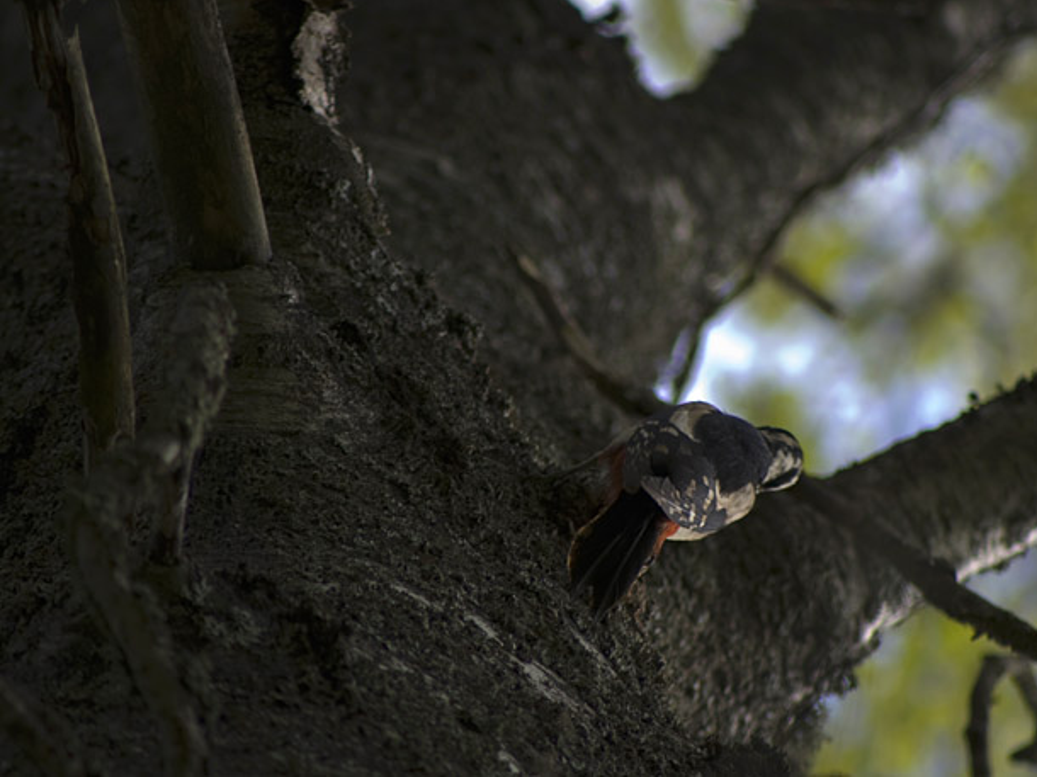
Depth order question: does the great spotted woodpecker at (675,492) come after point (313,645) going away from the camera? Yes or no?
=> Yes.
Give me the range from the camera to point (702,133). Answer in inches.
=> I'd say 82.2 inches.
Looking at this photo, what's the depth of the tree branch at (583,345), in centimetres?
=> The depth is 163.1 centimetres.
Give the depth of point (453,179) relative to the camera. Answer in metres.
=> It's about 1.768 metres away.
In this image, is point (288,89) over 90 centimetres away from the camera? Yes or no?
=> Yes.
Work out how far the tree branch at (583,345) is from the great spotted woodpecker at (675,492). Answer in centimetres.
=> 37.2 centimetres or so.
